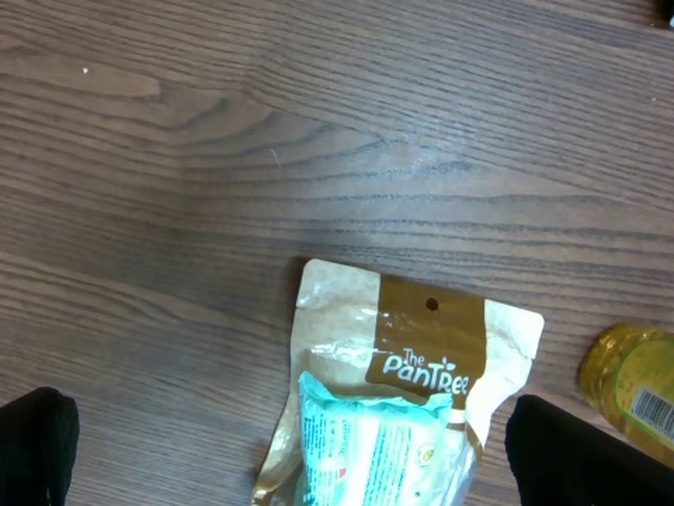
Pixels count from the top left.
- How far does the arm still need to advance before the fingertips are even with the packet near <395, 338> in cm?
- 12.8 cm
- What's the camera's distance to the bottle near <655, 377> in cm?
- 23.2 cm
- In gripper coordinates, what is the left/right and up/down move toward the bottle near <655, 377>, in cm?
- Right by 19.0 cm, then down by 8.7 cm
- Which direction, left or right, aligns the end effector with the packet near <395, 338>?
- Right
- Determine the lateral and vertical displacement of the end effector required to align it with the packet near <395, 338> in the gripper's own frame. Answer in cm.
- Right by 5.9 cm, then down by 7.5 cm
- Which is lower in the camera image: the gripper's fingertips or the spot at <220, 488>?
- The spot at <220, 488>
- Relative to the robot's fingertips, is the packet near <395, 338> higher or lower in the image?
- Higher
